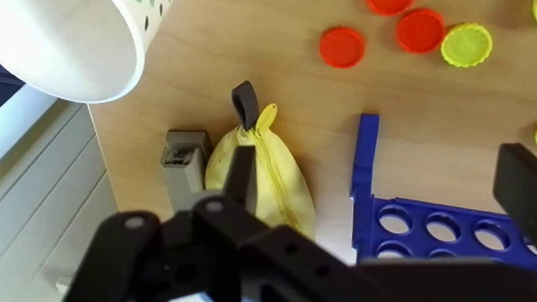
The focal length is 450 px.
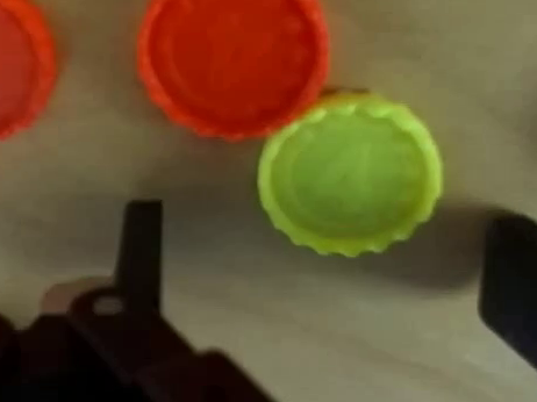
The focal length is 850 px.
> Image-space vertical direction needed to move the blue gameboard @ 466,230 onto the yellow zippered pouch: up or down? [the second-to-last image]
up
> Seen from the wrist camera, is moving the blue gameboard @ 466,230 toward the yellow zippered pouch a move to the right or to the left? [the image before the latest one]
left
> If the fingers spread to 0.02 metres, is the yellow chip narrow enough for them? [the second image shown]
no
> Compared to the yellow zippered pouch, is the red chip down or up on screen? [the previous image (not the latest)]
up
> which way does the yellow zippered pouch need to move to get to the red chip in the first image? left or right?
right
